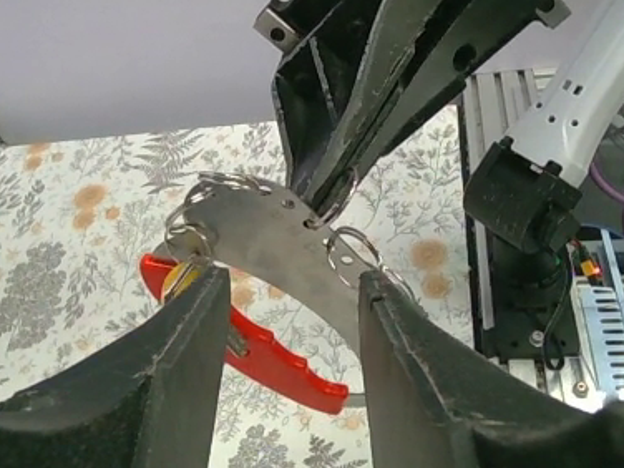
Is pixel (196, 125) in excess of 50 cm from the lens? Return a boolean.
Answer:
true
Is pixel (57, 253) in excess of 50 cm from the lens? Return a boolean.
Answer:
true
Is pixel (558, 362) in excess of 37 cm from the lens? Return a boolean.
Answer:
true
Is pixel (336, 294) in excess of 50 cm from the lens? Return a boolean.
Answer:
false
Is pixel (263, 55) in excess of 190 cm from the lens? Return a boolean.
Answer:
false
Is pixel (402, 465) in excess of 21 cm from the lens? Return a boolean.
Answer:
false
